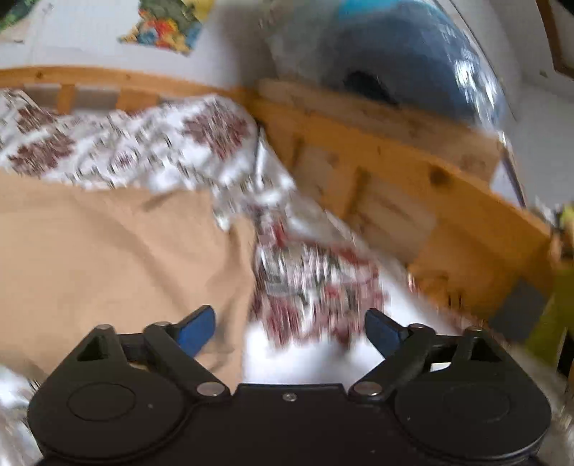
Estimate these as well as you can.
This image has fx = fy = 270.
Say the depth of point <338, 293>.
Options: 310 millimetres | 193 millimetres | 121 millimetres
193 millimetres
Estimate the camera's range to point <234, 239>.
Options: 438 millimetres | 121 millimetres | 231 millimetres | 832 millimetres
231 millimetres
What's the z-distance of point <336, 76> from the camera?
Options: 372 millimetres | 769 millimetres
372 millimetres
